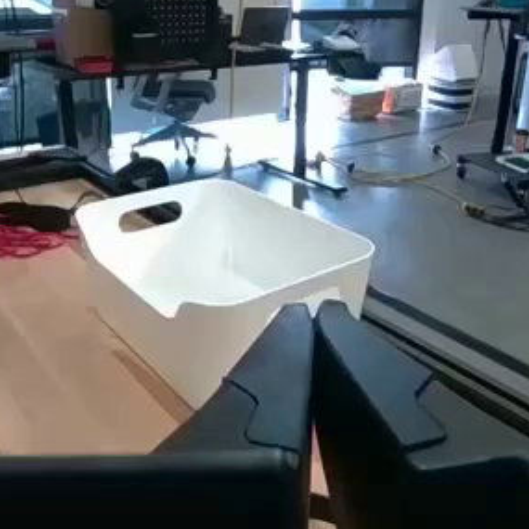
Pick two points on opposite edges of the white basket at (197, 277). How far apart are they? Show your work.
True size ≈ 16.1 cm
Edges: (109, 325), (302, 213)
Size in the image = sqrt((302 - 109)^2 + (325 - 213)^2) = 223 px
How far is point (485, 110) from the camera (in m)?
5.519
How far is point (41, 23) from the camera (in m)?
3.480
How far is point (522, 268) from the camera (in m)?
2.590
